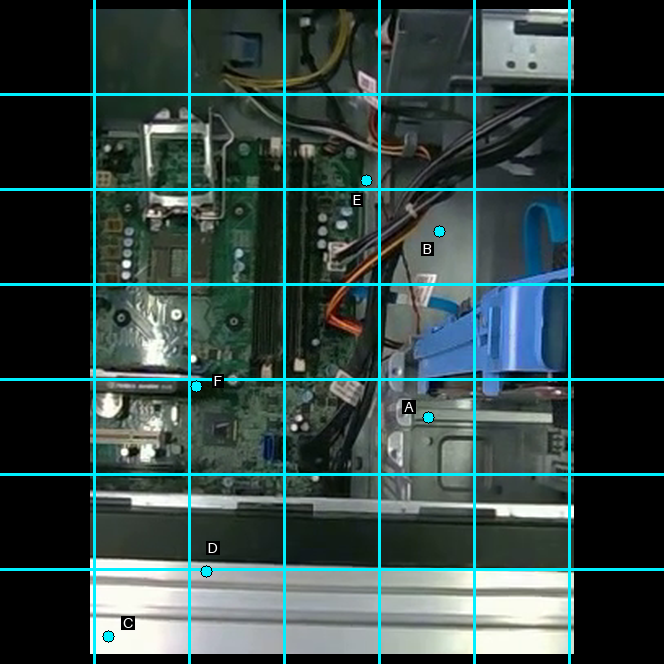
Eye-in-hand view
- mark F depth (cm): 36
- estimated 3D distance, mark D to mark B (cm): 28
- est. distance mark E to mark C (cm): 36
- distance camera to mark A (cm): 42
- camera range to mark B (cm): 46
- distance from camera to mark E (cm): 46
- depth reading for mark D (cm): 42
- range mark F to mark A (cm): 15
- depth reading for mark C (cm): 42
